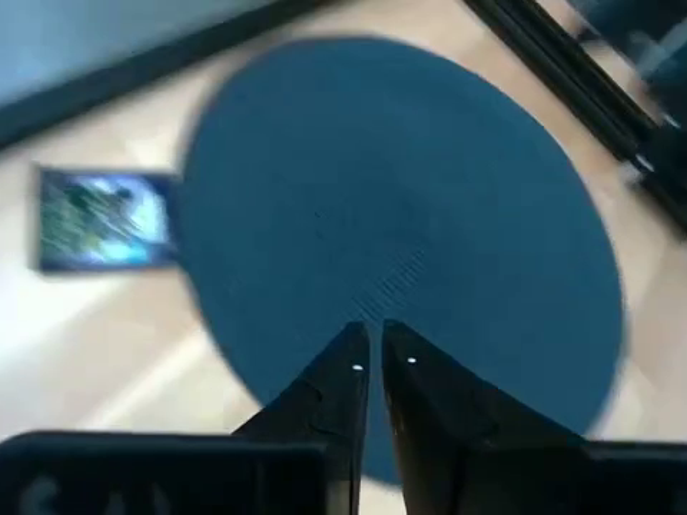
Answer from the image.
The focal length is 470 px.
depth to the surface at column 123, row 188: 26.9 cm
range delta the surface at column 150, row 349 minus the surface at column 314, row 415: 18.2 cm
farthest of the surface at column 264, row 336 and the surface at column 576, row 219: The surface at column 576, row 219
